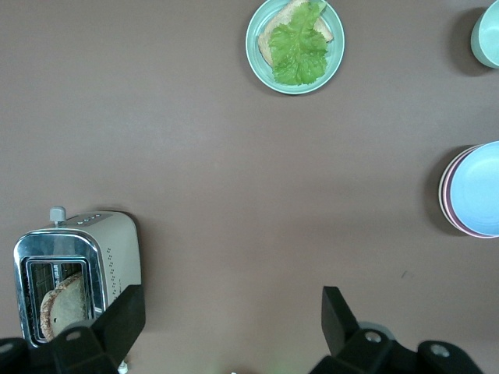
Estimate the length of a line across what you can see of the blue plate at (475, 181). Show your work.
True size ~ 16.9 cm
Edges: (474, 150), (474, 231)
Size in the image = 231 - 150 = 81 px
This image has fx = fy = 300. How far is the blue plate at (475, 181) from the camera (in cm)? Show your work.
Distance from the camera = focal length * true size / size in the image = 300 * 16.9 / 81 = 62.6 cm
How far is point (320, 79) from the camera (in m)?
0.621
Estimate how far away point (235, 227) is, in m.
0.681
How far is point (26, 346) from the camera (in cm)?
10.4
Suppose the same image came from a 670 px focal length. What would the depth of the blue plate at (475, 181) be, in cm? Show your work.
Distance from the camera = focal length * true size / size in the image = 670 * 16.9 / 81 = 139.8 cm
